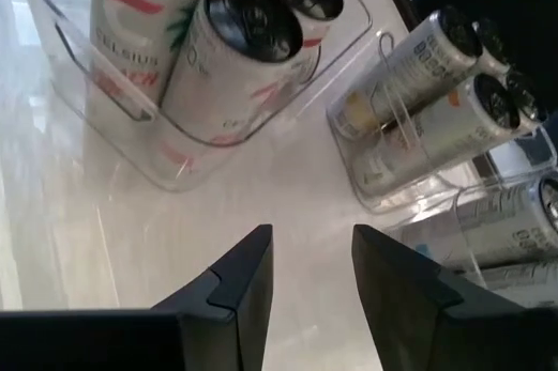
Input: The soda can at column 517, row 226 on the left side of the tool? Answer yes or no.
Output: no
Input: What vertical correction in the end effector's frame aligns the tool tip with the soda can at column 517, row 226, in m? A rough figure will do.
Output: 0.07m down
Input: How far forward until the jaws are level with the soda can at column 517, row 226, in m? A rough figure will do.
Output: approx. 0.14m
